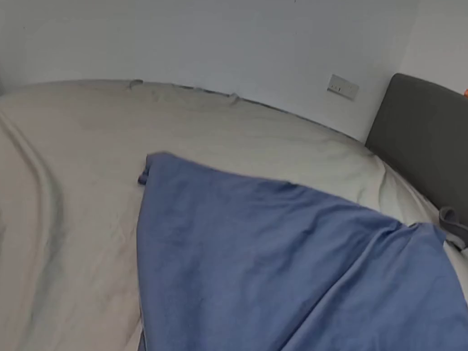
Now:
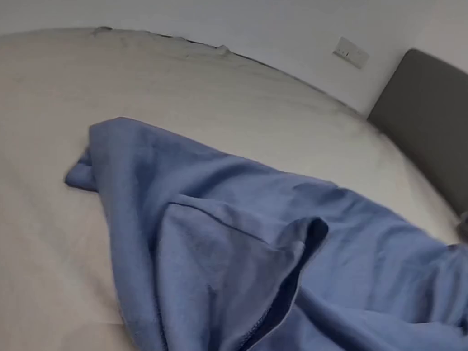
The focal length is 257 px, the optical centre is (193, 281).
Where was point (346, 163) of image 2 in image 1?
[318, 175]
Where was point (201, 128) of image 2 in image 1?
[212, 158]
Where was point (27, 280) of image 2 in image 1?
[129, 215]
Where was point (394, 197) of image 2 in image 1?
[360, 196]
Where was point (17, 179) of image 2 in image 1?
[114, 179]
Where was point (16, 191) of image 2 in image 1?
[115, 184]
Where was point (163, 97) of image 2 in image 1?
[189, 140]
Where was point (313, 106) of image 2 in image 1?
[303, 138]
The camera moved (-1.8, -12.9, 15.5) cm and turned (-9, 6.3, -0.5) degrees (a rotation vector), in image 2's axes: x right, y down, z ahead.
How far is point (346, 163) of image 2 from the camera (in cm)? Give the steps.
Same point in image 1: (318, 175)
Lens distortion: too large to triangulate
Estimated depth ≈ 35.4 cm
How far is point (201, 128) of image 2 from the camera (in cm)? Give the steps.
Same point in image 1: (212, 158)
Lens distortion: too large to triangulate
Estimated depth ≈ 26.6 cm
